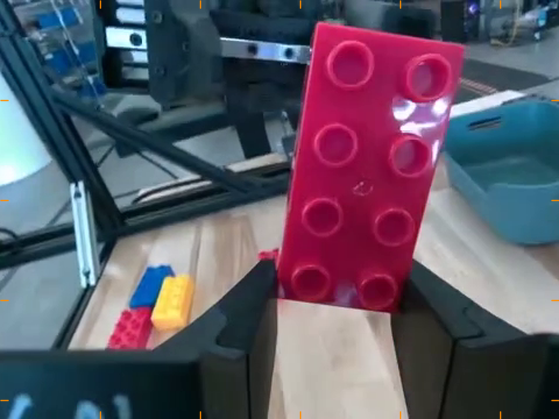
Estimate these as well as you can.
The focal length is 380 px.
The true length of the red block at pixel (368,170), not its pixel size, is 6.4 centimeters.
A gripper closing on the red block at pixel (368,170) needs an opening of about 3.2 centimeters.
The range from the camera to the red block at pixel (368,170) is 8.7 centimeters.
